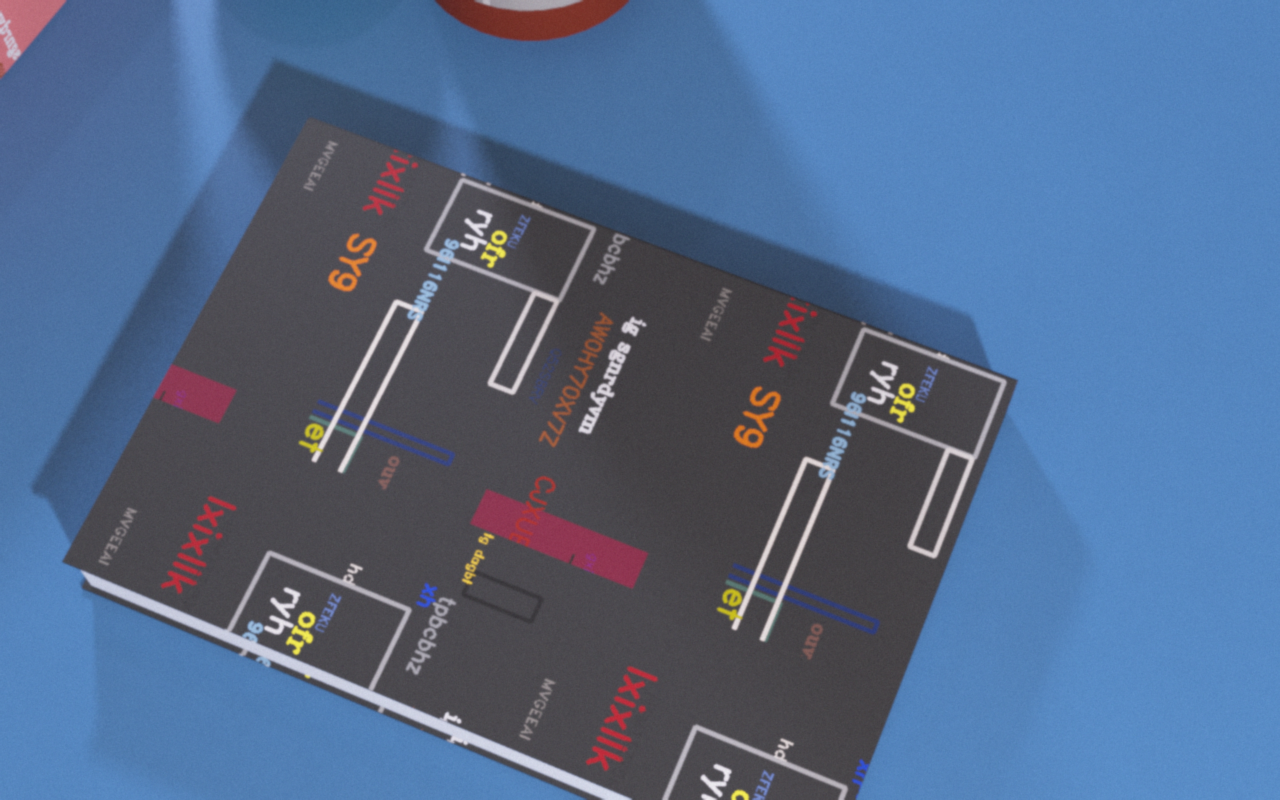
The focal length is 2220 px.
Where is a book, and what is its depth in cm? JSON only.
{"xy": [546, 487], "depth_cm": 53.2}
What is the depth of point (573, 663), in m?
0.514
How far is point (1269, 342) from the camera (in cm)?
56.8
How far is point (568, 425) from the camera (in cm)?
53.8
